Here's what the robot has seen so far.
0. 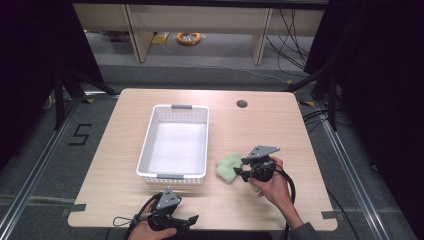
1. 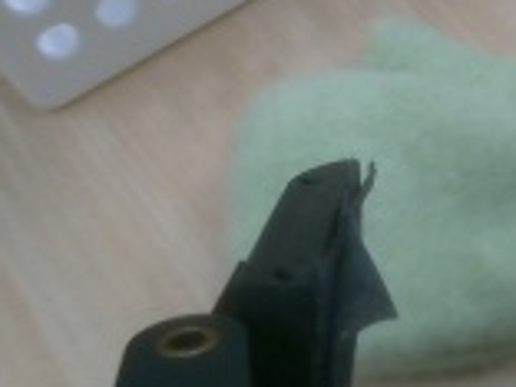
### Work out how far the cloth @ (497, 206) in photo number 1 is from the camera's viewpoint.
13.9 cm.

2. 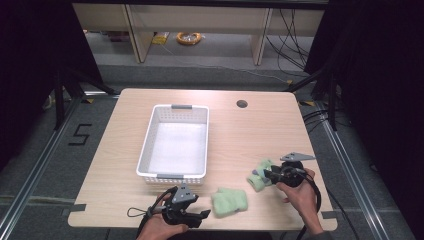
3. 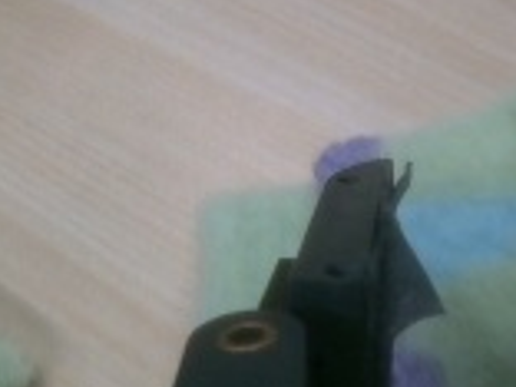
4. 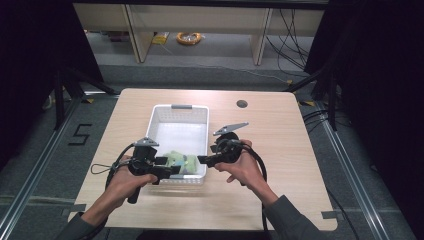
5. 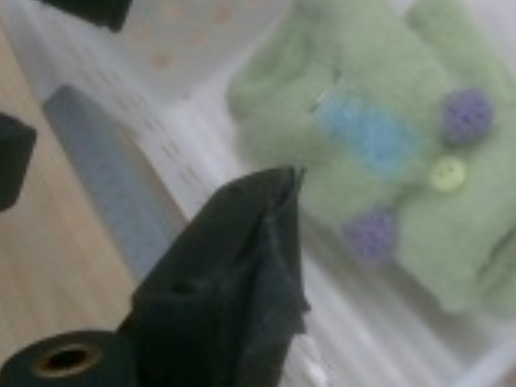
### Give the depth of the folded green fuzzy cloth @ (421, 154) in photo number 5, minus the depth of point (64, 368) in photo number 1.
3.8 cm.

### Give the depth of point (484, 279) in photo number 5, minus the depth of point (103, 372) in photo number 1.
3.6 cm.

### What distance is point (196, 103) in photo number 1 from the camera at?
19.3 cm.

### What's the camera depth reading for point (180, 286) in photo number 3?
16.6 cm.

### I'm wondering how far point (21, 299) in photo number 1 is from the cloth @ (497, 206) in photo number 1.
10.7 cm.

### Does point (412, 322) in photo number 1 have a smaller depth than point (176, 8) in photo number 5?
Yep.

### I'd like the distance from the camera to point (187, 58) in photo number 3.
19.4 cm.

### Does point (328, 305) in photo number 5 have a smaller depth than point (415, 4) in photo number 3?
Nope.

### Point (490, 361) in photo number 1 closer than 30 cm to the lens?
Yep.

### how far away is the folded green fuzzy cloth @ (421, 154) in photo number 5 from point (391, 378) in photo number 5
7.2 cm.

